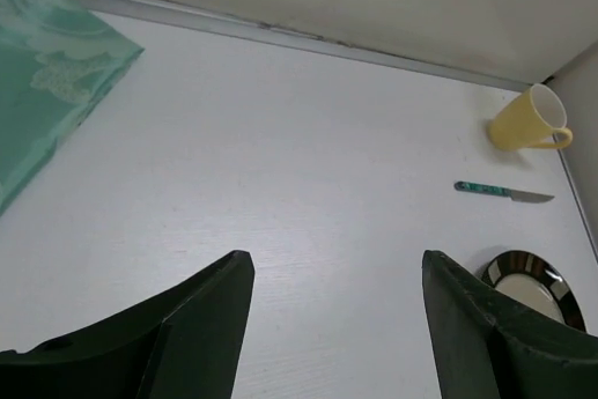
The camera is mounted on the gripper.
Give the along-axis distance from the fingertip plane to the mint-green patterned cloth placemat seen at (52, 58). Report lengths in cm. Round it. 30cm
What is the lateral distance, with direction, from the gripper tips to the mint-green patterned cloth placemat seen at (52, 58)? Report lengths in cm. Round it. Left by 28cm
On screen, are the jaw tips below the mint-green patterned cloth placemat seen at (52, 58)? Yes
